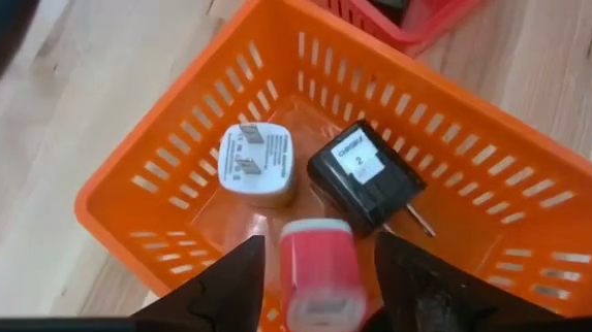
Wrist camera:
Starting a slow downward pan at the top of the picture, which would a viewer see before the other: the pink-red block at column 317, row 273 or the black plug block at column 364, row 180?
The black plug block
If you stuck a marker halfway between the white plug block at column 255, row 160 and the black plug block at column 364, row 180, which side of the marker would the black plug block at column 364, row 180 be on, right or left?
Right
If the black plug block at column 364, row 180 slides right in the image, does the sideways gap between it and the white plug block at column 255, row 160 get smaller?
No
